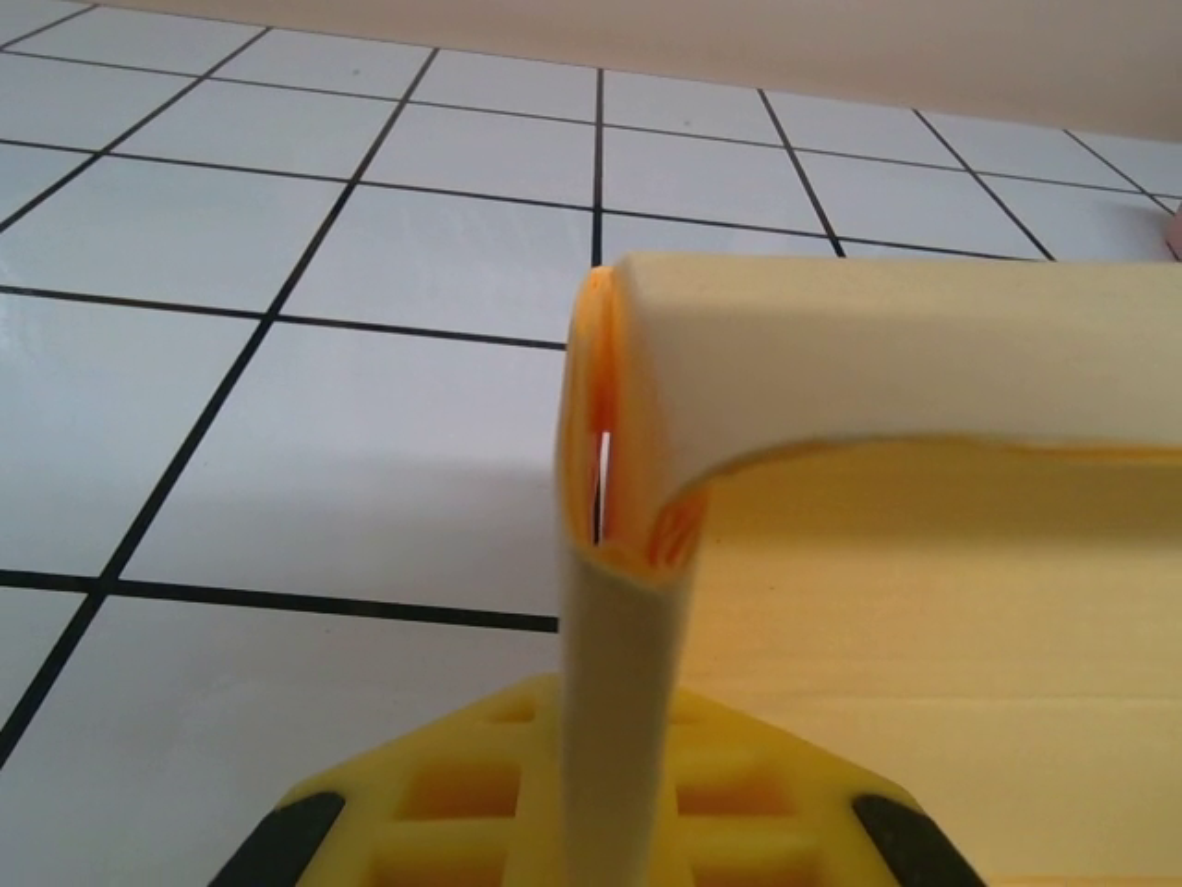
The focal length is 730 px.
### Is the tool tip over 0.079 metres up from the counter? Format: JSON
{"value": false}

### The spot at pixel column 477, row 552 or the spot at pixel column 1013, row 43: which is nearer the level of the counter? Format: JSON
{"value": "spot at pixel column 477, row 552"}

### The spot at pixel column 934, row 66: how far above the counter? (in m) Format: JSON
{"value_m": 0.018}

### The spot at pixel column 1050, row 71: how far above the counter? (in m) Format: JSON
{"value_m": 0.024}

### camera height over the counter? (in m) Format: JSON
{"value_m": 0.131}

